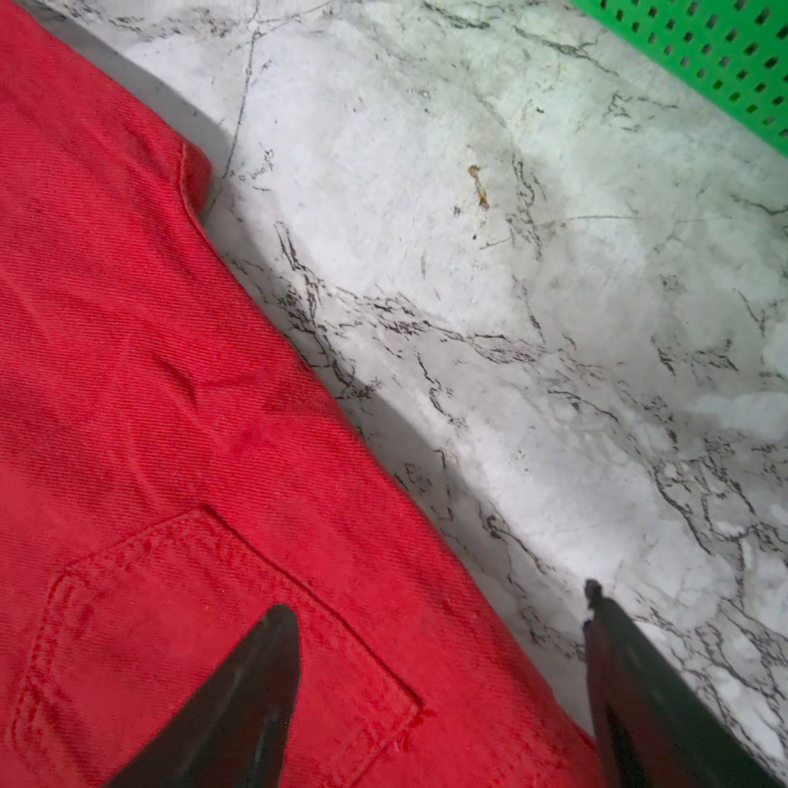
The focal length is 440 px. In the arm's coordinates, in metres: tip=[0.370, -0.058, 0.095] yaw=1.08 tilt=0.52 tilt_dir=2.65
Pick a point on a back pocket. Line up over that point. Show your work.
Back pocket: pixel (207, 641)
Spot straight below the gripper: (442, 534)
Gap right in the image ≈ -0.094 m
Gap up in the image ≈ -0.041 m
Image right, in the arm's axes = (cos(yaw), sin(yaw)) = (cos(1.08), sin(1.08)) = (0.471, 0.882)
Image up, in the arm's axes = (-sin(yaw), cos(yaw)) = (-0.882, 0.471)
Move = gap right × image right + gap up × image up = -0.094 × (0.471, 0.882) + (-0.041) × (-0.882, 0.471) = (-0.008, -0.102) m
Target = tip + move = (0.370, -0.058) + (-0.008, -0.102) = (0.362, -0.160) m
Length of the move = √((-0.008)² + (-0.102)²) = 0.102 m
Lined up already (within 0.02 m)? 0.102 ≥ 0.02, so no
